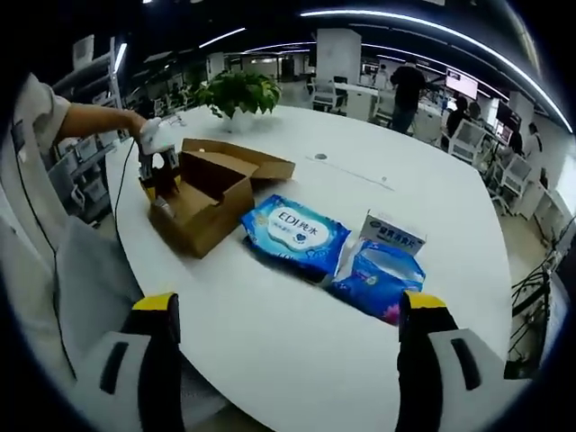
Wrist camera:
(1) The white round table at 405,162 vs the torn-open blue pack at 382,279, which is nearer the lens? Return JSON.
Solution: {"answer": "torn-open blue pack"}
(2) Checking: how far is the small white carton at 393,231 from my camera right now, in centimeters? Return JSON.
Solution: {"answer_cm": 28}
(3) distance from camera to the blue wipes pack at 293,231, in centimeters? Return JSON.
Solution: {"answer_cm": 31}
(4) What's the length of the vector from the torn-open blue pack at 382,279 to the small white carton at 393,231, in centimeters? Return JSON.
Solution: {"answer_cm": 10}
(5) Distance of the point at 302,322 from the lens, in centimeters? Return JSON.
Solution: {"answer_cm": 23}
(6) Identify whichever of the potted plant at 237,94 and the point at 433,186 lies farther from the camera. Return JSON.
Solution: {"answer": "potted plant at 237,94"}
